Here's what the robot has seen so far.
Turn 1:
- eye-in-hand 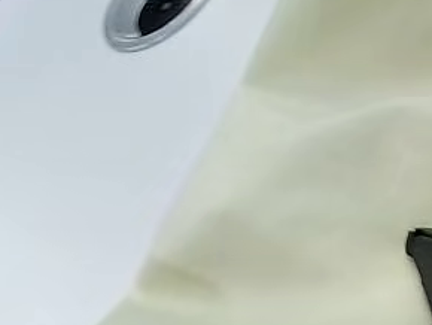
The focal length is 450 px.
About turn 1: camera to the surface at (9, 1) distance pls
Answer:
The estimated depth of the surface at (9, 1) from the camera is 0.388 m.
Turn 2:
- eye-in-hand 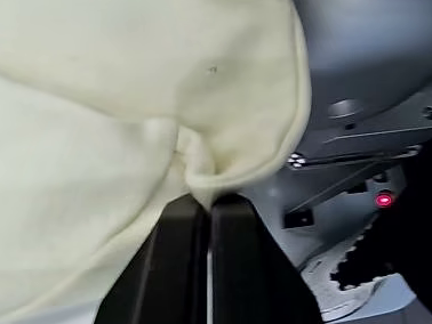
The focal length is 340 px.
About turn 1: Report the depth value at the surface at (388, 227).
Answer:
The distance from the camera to the surface at (388, 227) is 0.106 m.
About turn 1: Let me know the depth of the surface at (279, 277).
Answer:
From where the picture was taken, the surface at (279, 277) is about 0.113 m away.
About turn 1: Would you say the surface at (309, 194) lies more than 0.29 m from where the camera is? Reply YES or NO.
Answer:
NO
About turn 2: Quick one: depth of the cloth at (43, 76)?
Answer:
The camera sees the cloth at (43, 76) at a depth of 0.121 m.
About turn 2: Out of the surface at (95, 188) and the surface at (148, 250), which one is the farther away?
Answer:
When the surface at (95, 188) and the surface at (148, 250) are compared by camera distance, the farther is the surface at (95, 188).
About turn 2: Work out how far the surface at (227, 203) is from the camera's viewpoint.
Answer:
The camera is separated from the surface at (227, 203) by 0.080 m.
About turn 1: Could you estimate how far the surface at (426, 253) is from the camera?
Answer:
The estimated depth of the surface at (426, 253) from the camera is 0.080 m.
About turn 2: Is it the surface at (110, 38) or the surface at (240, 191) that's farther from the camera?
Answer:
Between the surface at (110, 38) and the surface at (240, 191), the greater distance from the camera belongs to the surface at (110, 38).
